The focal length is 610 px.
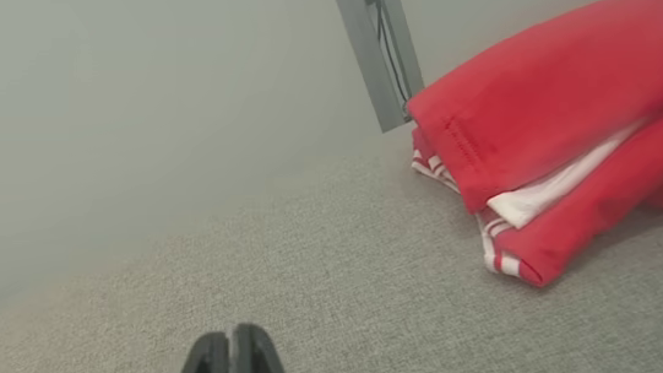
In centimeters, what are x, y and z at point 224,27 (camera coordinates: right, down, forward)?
(-13.1, -19.4, 75.3)

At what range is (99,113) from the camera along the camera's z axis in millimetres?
762

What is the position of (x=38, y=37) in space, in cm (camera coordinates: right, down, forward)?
(-35.7, -18.5, 71.3)

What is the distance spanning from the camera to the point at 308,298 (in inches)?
13.28

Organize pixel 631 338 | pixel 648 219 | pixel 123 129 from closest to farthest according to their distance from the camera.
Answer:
pixel 631 338
pixel 648 219
pixel 123 129

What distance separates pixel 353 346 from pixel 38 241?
67.2cm

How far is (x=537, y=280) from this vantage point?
0.939ft

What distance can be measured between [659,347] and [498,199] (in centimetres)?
9.7

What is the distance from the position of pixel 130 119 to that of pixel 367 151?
15.94 inches

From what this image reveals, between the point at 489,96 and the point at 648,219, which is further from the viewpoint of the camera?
the point at 489,96

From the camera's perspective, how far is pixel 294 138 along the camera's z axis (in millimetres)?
822

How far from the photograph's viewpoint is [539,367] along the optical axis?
0.834 ft

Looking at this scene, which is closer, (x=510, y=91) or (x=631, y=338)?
(x=631, y=338)

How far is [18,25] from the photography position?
2.305ft

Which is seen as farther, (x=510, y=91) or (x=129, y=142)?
(x=129, y=142)

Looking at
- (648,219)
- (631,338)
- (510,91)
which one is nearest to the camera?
(631,338)

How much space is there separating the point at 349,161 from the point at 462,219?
14.8 centimetres

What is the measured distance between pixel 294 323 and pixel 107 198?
567 millimetres

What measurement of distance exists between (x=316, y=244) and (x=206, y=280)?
0.261ft

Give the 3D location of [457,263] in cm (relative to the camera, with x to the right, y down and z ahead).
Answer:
(6.3, 4.0, 32.2)

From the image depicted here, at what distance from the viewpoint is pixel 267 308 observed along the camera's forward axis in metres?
0.343

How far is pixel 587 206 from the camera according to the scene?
0.958ft

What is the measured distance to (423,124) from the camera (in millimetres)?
383
